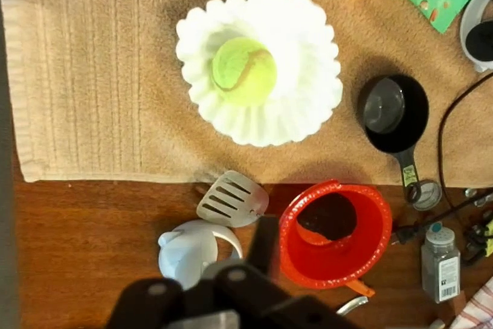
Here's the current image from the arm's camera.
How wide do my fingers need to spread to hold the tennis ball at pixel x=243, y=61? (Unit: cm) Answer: The width of the tennis ball at pixel x=243, y=61 is 6.0 centimetres.
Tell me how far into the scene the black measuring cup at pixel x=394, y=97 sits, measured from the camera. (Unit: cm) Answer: In camera coordinates, the black measuring cup at pixel x=394, y=97 has a depth of 52.8 centimetres.
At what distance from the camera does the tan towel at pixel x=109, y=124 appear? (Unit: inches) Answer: The z-distance from the camera to the tan towel at pixel x=109, y=124 is 17.6 inches.
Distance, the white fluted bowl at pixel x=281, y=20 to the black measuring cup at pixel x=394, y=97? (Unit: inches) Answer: The white fluted bowl at pixel x=281, y=20 and the black measuring cup at pixel x=394, y=97 are 7.0 inches apart.
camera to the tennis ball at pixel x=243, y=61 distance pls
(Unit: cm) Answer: Relative to the camera, the tennis ball at pixel x=243, y=61 sits at a depth of 41.0 centimetres.
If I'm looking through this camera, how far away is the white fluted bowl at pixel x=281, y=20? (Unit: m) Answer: The distance between the lens and the white fluted bowl at pixel x=281, y=20 is 0.414 metres.
